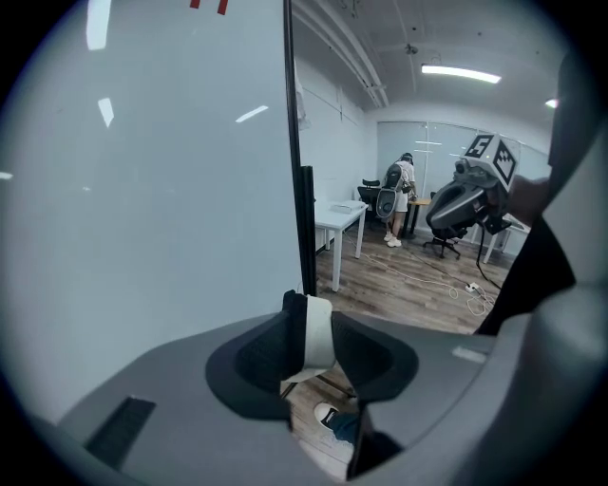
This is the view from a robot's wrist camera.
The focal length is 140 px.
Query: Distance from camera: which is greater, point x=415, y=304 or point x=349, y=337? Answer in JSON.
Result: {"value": "point x=415, y=304"}
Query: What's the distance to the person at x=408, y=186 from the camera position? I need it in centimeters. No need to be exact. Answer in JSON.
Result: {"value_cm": 196}
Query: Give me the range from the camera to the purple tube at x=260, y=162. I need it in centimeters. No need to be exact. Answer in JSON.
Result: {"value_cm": null}
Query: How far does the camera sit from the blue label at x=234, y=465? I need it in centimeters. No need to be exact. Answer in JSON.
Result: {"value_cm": null}
